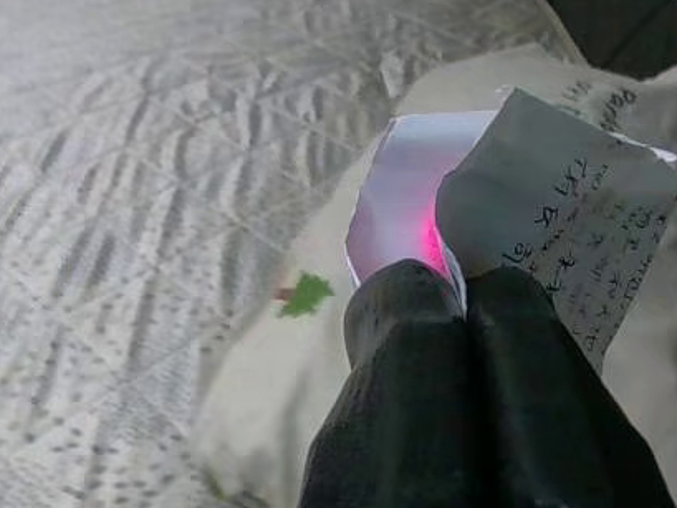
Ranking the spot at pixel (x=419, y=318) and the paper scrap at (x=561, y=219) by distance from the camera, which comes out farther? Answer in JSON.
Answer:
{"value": "paper scrap at (x=561, y=219)"}
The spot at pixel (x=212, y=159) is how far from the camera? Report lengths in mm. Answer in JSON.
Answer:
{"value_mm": 779}
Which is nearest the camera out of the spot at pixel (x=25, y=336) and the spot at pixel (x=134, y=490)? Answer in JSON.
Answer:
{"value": "spot at pixel (x=134, y=490)"}
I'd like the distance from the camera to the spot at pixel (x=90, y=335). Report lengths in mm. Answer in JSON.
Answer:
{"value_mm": 581}
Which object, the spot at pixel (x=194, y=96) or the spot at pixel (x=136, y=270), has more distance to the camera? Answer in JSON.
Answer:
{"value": "spot at pixel (x=194, y=96)"}
